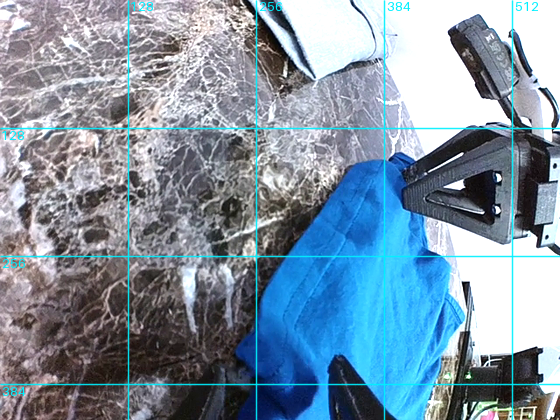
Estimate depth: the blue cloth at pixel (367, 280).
13.8 centimetres
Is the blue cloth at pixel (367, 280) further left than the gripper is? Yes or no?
No
